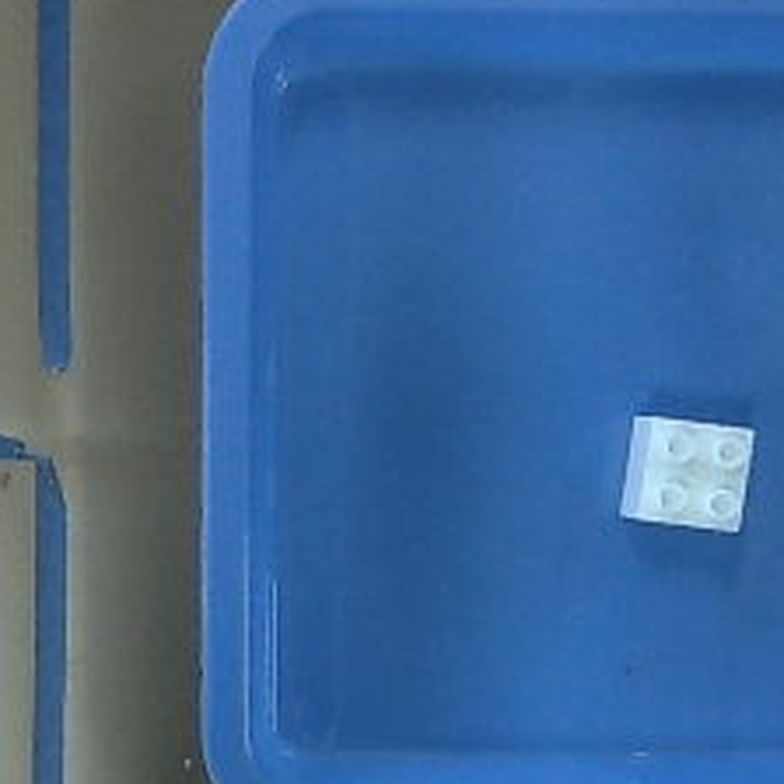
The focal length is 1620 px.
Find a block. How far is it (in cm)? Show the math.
Pixel: (684, 467)
Edge pixels: (629, 465), (747, 482)
Size in the image = √((747 - 629)² + (482 - 465)²) = 119 px
Real size ≈ 3.7 cm
Depth = focal length × real size / size in the image = 1620 × 3.7 / 119 = 50.4 cm
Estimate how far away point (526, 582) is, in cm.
52.5
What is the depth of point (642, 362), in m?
0.520
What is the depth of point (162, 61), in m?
0.510
